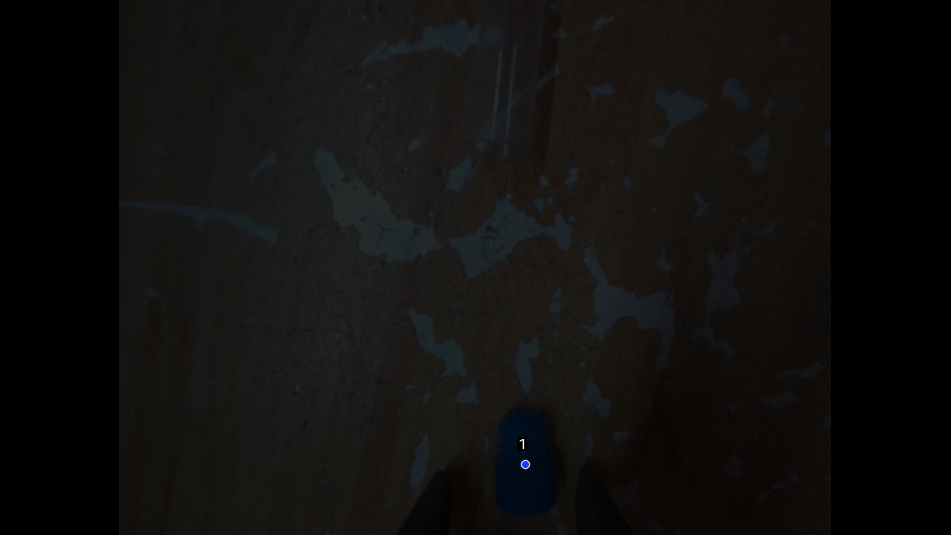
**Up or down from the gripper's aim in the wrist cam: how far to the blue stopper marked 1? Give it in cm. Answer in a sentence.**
Go 1.4 centimeters up.

